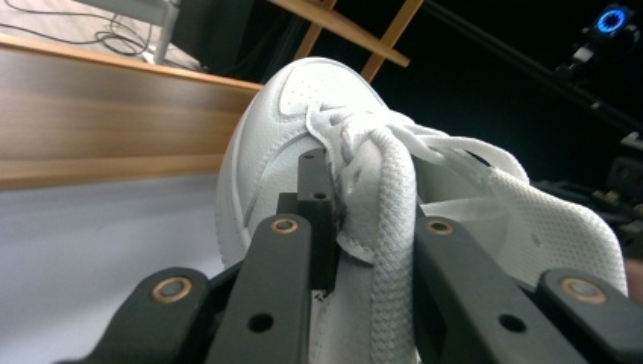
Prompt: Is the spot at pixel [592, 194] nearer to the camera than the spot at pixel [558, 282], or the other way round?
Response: The spot at pixel [558, 282].

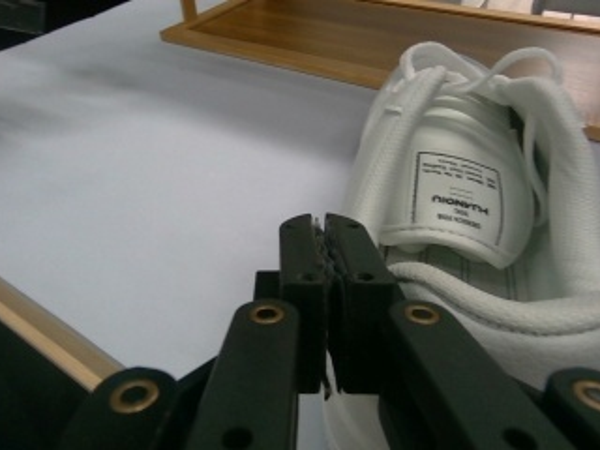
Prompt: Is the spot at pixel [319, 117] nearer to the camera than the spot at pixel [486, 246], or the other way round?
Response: The spot at pixel [486, 246].

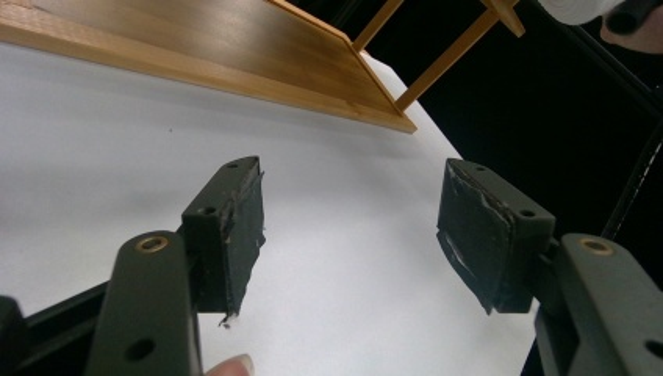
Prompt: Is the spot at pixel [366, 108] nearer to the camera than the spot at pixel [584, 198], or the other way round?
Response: The spot at pixel [366, 108].

